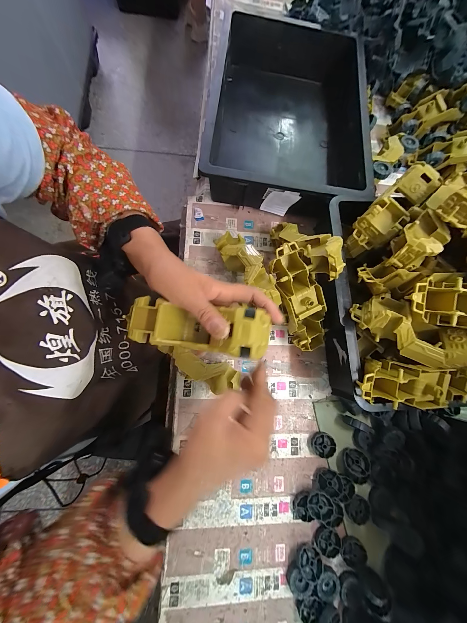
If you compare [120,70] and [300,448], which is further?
[120,70]

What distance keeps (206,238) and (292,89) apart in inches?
19.84

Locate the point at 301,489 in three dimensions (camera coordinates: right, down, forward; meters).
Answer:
(0.115, 0.298, 0.364)

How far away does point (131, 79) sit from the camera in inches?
58.29

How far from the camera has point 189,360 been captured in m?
0.34

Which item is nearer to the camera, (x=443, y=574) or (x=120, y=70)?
(x=443, y=574)

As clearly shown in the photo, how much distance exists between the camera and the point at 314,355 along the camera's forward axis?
412 mm

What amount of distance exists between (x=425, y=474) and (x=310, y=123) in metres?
0.75

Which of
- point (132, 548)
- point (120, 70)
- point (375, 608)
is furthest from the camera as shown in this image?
point (120, 70)

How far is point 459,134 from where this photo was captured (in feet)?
1.55

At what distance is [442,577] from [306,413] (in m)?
0.28

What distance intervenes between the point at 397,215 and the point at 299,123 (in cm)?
39.1

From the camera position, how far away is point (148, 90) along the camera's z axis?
1.46 meters

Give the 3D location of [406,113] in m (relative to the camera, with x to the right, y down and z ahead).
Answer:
(0.403, -0.459, 0.504)

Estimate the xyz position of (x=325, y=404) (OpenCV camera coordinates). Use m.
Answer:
(0.169, 0.169, 0.395)

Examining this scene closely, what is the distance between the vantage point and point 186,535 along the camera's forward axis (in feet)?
1.09

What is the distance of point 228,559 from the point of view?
33.0 centimetres

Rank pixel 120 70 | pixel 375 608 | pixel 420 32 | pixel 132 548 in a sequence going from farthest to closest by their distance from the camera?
pixel 120 70, pixel 420 32, pixel 375 608, pixel 132 548

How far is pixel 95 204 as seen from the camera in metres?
0.26

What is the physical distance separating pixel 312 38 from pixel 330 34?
4.0 cm

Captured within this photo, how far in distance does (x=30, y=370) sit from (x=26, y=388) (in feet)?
0.06

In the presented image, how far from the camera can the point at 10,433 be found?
189mm
